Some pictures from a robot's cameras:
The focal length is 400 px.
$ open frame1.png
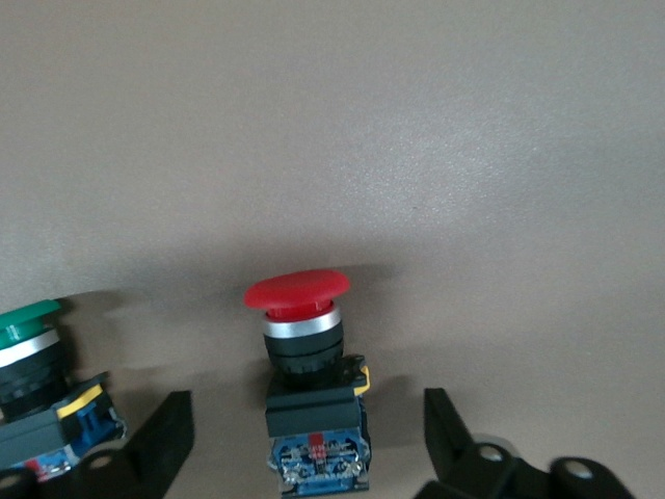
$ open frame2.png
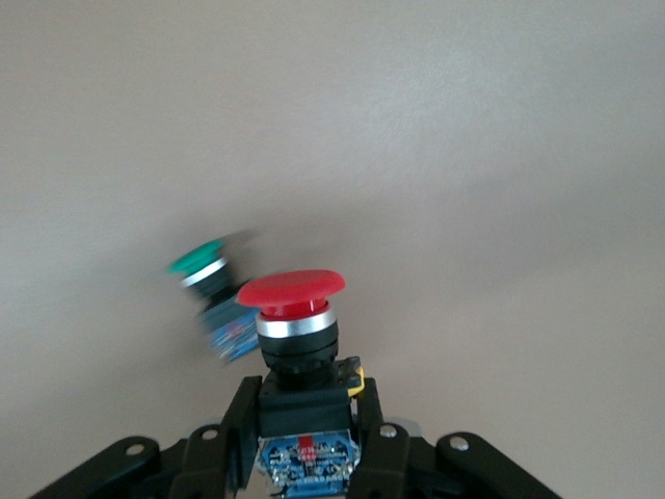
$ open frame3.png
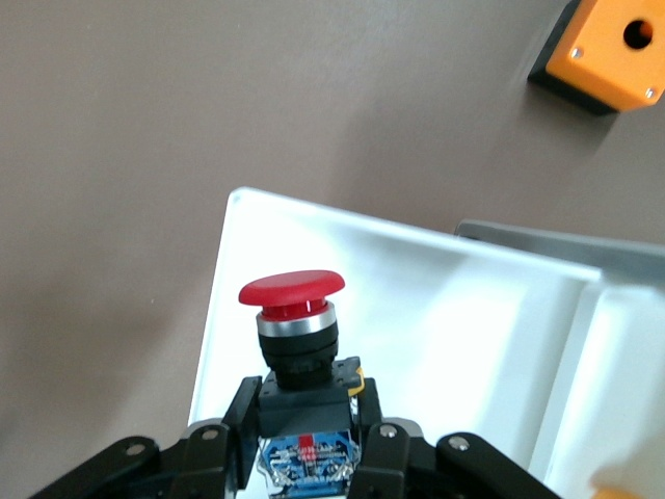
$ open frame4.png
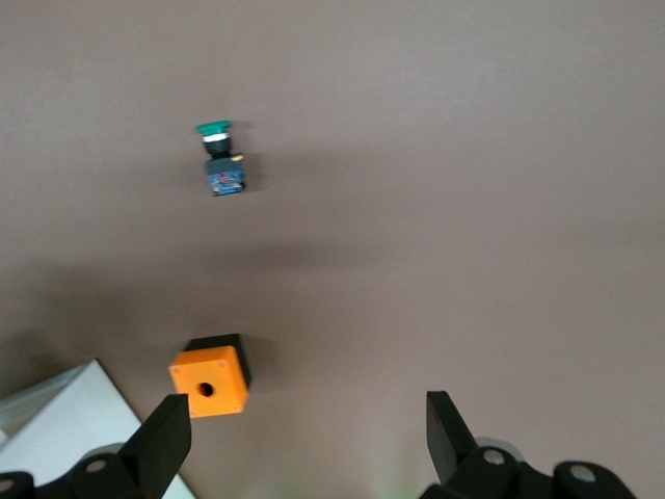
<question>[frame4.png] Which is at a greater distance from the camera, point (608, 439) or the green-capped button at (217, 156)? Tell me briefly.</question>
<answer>Point (608, 439) lies farther out.</answer>
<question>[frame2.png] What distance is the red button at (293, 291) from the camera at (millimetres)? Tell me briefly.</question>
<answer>That's 149 mm.</answer>
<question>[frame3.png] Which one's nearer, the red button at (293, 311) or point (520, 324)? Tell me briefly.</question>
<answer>Closer: the red button at (293, 311)</answer>
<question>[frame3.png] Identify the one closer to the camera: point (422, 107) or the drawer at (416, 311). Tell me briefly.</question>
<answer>Pretty sure it's the drawer at (416, 311).</answer>
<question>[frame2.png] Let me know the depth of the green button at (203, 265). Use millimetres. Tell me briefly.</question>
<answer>272 mm.</answer>
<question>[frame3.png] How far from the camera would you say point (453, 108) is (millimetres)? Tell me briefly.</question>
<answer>Close to 358 mm.</answer>
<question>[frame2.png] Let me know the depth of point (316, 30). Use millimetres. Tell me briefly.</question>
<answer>Around 261 mm.</answer>
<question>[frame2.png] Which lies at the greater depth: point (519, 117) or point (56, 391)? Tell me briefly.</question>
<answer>Point (56, 391), it's more distant.</answer>
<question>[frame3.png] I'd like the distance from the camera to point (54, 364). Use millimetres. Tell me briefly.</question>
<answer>398 mm, roughly.</answer>
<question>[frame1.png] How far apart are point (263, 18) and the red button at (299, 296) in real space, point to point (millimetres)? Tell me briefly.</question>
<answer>About 111 mm.</answer>
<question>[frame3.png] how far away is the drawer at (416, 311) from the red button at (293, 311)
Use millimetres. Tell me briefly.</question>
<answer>Roughly 176 mm.</answer>
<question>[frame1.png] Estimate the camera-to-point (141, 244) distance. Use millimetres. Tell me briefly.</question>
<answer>Approximately 168 mm.</answer>
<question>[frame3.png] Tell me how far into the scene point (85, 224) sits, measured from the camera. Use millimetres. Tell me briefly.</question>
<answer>376 mm.</answer>
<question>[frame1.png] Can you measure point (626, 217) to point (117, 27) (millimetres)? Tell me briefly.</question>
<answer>Best guess: 218 mm.</answer>
